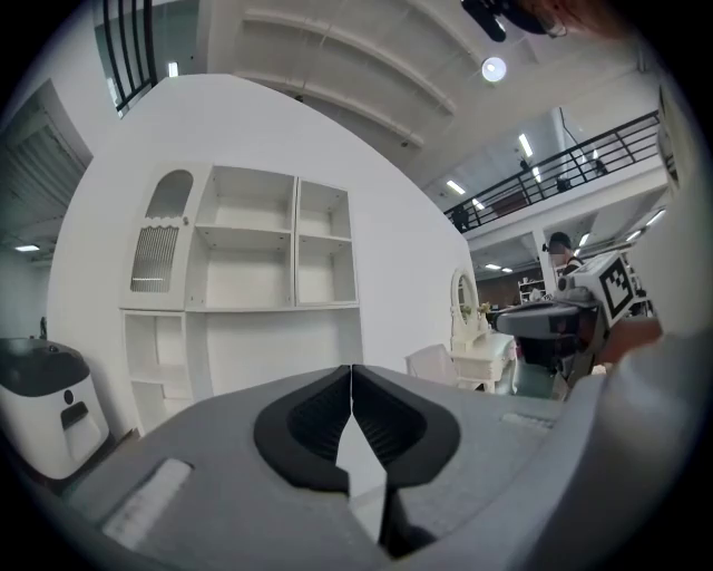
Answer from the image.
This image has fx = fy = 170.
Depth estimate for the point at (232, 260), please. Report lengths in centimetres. 73.2
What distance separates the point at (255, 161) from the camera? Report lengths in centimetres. 85.2
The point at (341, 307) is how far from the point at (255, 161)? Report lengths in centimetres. 107.0
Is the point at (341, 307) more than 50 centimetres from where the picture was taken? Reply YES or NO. YES
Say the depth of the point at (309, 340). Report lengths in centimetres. 86.1
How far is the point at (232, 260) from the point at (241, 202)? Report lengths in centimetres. 34.3
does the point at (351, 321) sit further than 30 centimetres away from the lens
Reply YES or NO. YES
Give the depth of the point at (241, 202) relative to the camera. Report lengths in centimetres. 78.6
